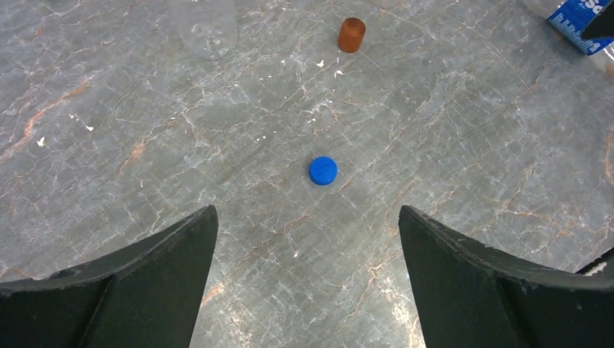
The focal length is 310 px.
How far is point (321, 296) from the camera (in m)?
0.31
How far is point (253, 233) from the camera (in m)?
0.32
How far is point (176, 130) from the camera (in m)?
0.34
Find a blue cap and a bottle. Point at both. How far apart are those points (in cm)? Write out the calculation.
Blue cap: pixel (323, 168), depth ≈ 33.4 cm
Bottle: pixel (203, 17), depth ≈ 37.4 cm
Difference in the image plane ≈ 23.1 cm
Depth difference = 37.4 − 33.4 = 4.0 cm
Straight-line distance = √(difference in the image plane² + depth difference²) = √(23.1² + 4.0²) = 23.4 cm
